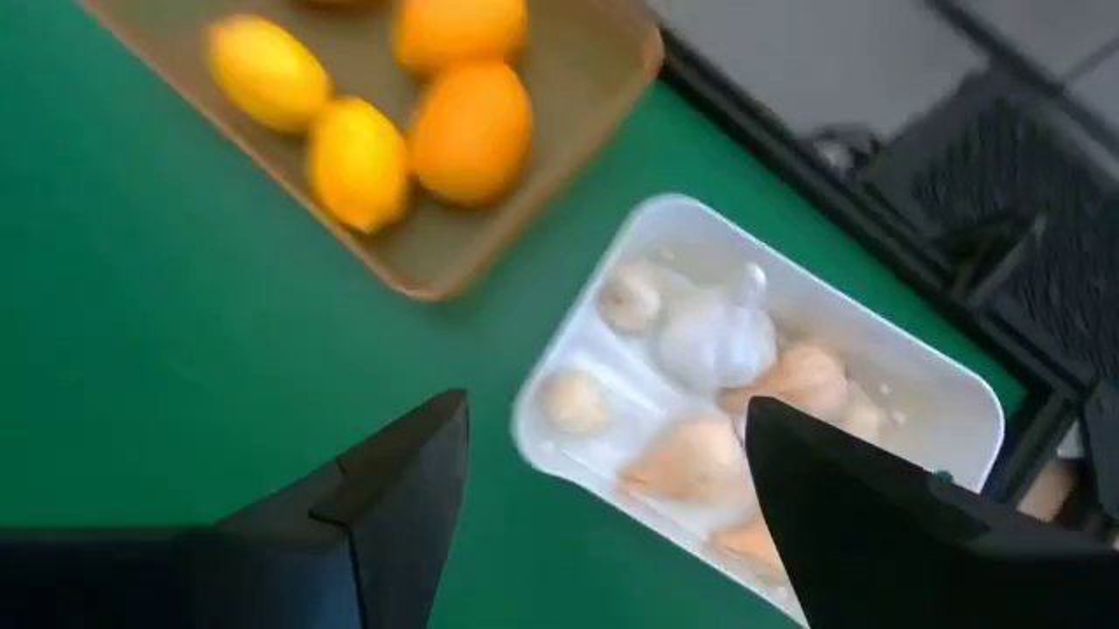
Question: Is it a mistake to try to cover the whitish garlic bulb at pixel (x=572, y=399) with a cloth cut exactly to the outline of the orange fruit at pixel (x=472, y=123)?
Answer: no

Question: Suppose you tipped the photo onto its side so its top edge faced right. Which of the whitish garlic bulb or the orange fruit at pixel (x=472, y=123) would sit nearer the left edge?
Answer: the whitish garlic bulb

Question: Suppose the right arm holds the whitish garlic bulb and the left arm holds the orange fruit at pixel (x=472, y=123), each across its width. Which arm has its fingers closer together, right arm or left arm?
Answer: right arm

